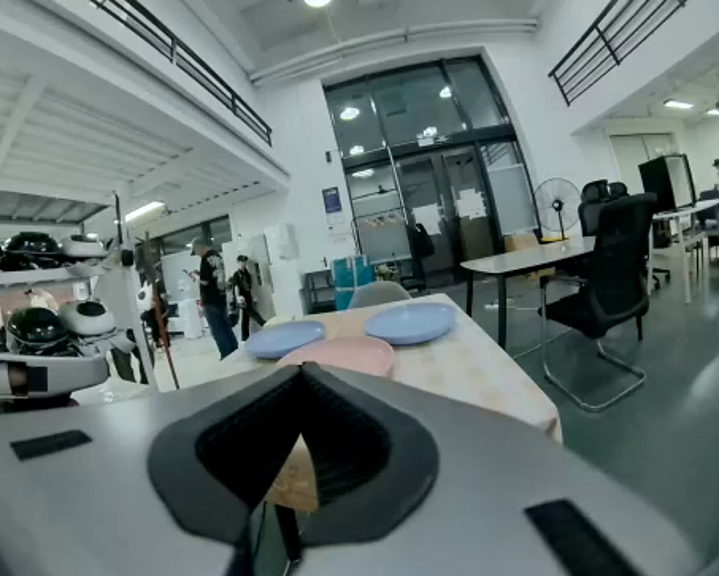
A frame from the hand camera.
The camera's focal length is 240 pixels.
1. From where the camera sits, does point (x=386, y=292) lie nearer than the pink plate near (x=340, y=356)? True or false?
false
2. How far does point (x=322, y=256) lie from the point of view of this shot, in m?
That's 4.085m.
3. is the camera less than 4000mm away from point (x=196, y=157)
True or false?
true
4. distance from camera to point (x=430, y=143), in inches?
Its depth is about 153.3in.
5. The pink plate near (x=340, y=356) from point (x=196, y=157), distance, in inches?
116.2in or so.
